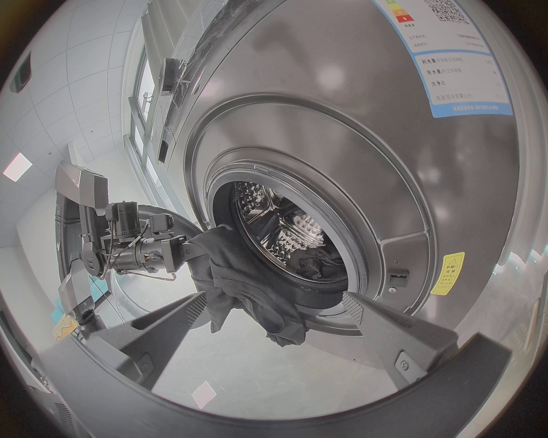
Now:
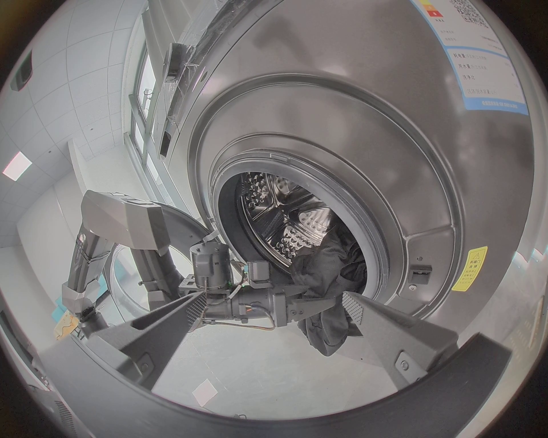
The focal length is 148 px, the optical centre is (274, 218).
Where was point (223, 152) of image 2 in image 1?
[215, 162]
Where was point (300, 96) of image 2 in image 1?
[278, 114]
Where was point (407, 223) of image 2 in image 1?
[381, 229]
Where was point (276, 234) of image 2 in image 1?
[271, 237]
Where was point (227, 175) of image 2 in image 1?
[219, 183]
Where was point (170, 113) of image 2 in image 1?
[167, 124]
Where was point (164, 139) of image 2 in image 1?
[162, 146]
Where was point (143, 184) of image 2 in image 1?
[142, 185]
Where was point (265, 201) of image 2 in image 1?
[260, 205]
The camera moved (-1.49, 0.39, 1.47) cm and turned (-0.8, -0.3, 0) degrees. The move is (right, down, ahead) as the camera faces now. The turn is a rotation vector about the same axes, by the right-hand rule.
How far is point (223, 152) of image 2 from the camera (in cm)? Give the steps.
In image 1: (215, 162)
Lens distortion: too large to triangulate
Depth ~ 18.2 cm
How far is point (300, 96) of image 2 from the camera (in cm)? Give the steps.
In image 1: (278, 114)
Lens distortion: too large to triangulate
Depth ~ 8.8 cm
